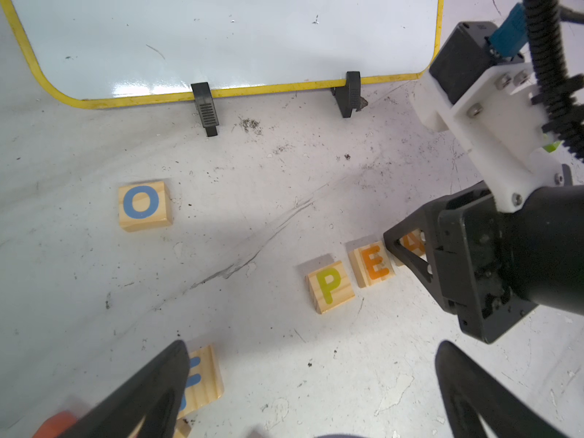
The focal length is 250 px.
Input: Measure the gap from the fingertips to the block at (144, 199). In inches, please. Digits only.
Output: 6.4
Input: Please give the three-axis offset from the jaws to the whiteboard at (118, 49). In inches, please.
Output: left: 5.7, then up: 4.3, then forward: 5.9
